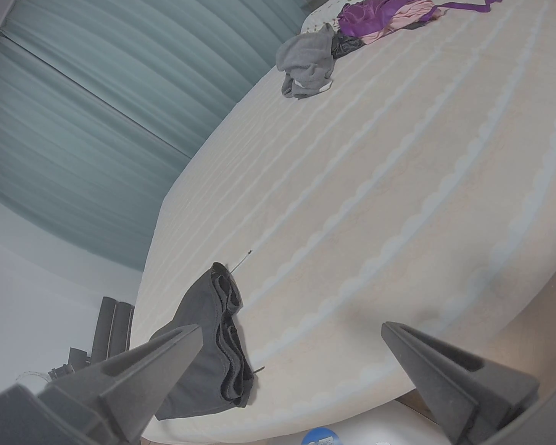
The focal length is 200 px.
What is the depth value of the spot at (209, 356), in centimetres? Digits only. 25.0
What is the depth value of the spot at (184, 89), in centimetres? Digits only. 125.6
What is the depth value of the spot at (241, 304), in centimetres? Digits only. 27.4
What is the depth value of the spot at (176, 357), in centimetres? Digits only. 6.8
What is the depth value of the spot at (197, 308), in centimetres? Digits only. 31.0
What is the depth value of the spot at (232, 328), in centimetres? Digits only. 25.3
